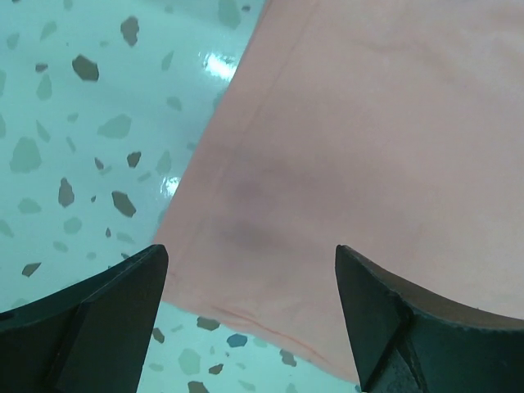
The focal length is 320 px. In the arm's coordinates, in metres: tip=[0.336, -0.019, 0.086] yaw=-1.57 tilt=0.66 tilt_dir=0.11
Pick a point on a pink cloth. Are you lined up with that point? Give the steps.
Pink cloth: pixel (366, 127)
Going straight down, the gripper lands at: (262, 214)
Offset right in the picture ≈ 0.066 m
Offset up in the picture ≈ 0.060 m
Picture right, in the arm's axes = (cos(yaw), sin(yaw)) = (cos(-1.57), sin(-1.57)) = (0.001, -1.000)
Picture up, in the arm's axes = (-sin(yaw), cos(yaw)) = (1.000, 0.001)
Move = offset right * picture right + offset up * picture up = 0.066 * (0.001, -1.000) + 0.060 * (1.000, 0.001) = (0.060, -0.066) m
Target = tip + move = (0.336, -0.019) + (0.060, -0.066) = (0.396, -0.085) m
Length of the move = sqrt(0.060^2 + (-0.066)^2) = 0.089 m
Lined up (within 0.02 m)? 0.089 >= 0.02, so no
